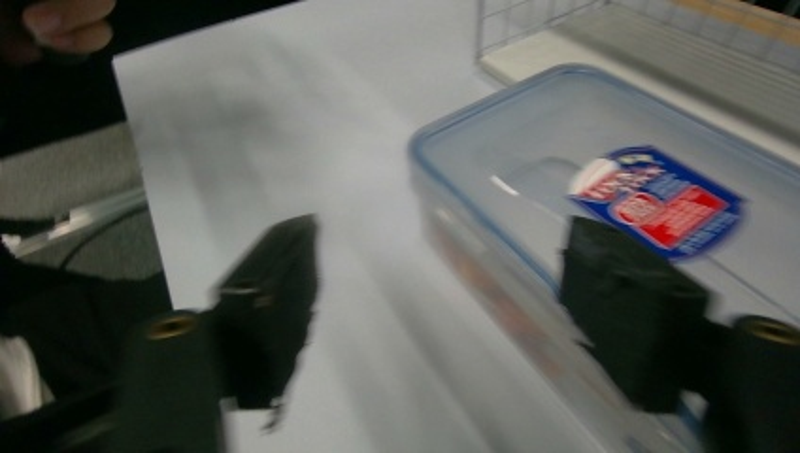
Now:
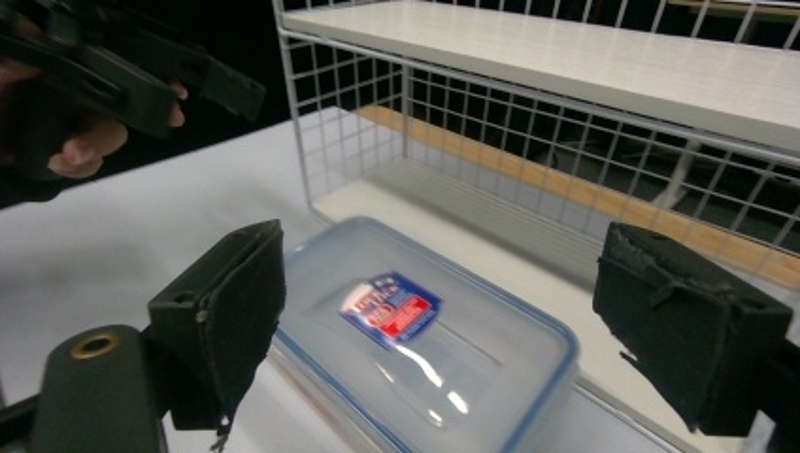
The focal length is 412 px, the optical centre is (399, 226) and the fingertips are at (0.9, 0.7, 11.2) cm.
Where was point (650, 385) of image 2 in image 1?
out of view
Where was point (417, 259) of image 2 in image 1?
[686, 132]
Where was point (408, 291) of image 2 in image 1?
[680, 178]
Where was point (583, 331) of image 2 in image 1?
out of view
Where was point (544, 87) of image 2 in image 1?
out of view
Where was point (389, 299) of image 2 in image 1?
[649, 185]
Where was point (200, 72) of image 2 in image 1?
out of view
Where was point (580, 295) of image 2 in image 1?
out of view
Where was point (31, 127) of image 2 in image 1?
out of view
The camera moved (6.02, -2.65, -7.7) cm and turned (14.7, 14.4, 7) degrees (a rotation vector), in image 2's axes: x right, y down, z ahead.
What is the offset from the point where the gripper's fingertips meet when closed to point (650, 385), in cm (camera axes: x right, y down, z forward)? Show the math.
Same point in image 1: out of view, so can't triangulate
Depth ≈ 27.0 cm
Right of the camera ≈ 16.6 cm
Down from the camera ≈ 10.6 cm
From the fingertips = (right, down, depth) − fingertips = (16.6, 10.6, 27.0) − (0.9, 0.7, 11.2) = (15.7, 9.9, 15.8) cm
Between the fingers? no
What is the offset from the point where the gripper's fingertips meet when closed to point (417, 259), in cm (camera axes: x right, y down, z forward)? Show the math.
Same point in image 1: (686, 132)
Lens distortion: small
Without the rotation = (686, 132) rotated by (-14.7, -14.4, -7) degrees = (542, 221)
Shift in x = 542 − 417 = 125 px
Pixels from centre = 542 − 399 = 143 px
Depth = (focal length × move right − pixels from centre × move ahead) / shift = (412 × 6.02 − 143 × (-7.7)) / 125 = (2480.24 − (-1101.1)) / 125 = 3581.34 / 125 = 28.7 cm
Right of the camera = (x − centre x) × depth / focal length = (417 − 399) × 28.7 / 412 = 1.3 cm
Down from the camera = (y − centre y) × depth / focal length = (259 − 226) × 28.7 / 412 = 2.3 cm
From the fingertips = (right, down, depth) − fingertips = (1.3, 2.3, 28.7) − (0.9, 0.7, 11.2) = (0.4, 1.6, 17.5) cm
Between the fingers? no
